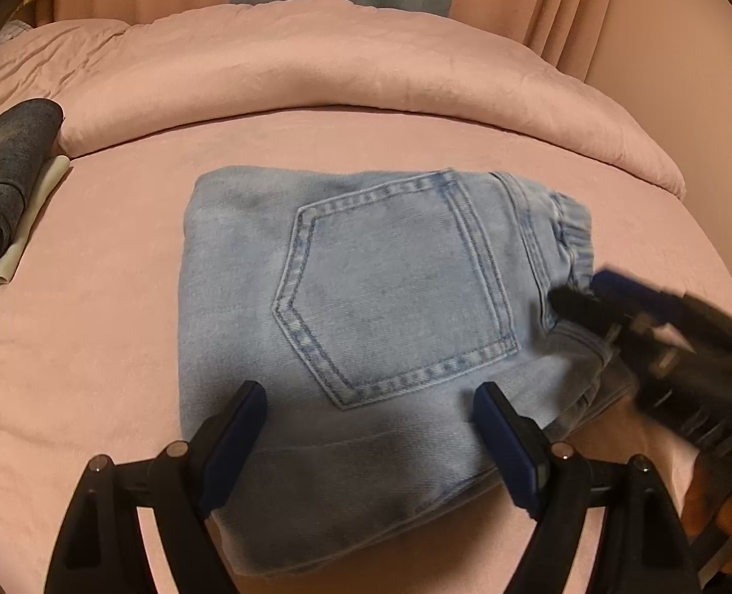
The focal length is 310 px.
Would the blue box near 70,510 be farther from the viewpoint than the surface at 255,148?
I don't see a blue box.
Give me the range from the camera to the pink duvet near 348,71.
It's about 0.248 metres away.
